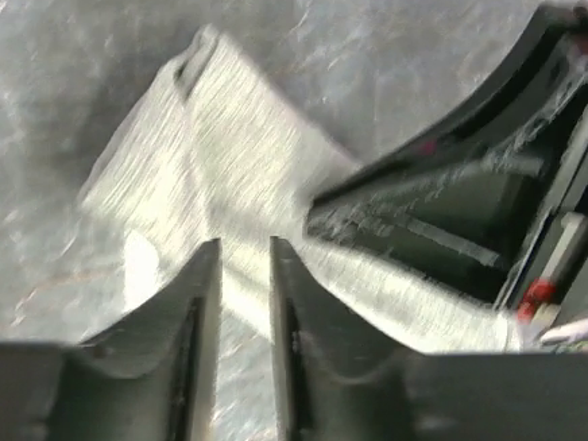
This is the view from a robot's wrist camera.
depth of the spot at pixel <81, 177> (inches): 8.1
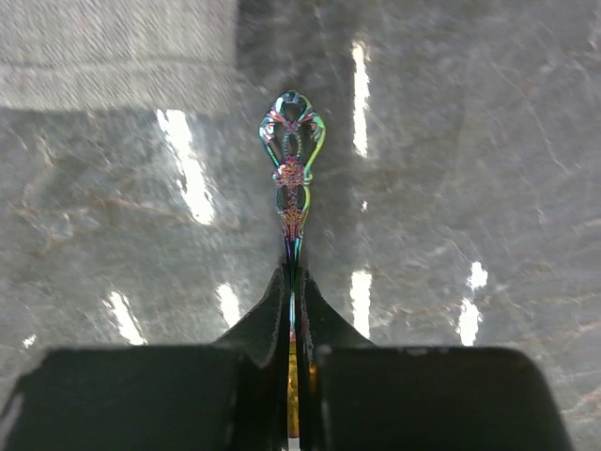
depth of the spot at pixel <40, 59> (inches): 3.4
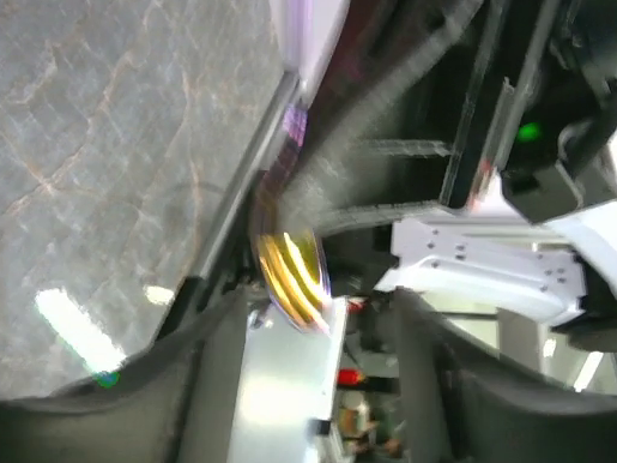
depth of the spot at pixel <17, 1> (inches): 8.9
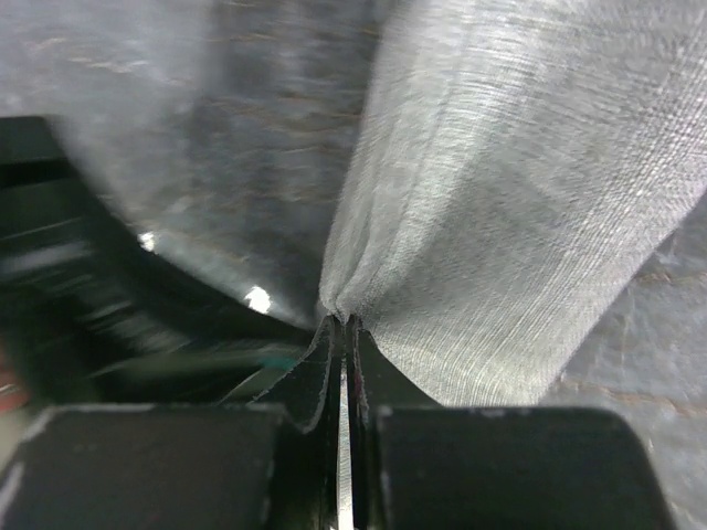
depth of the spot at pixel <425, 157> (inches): 5.3
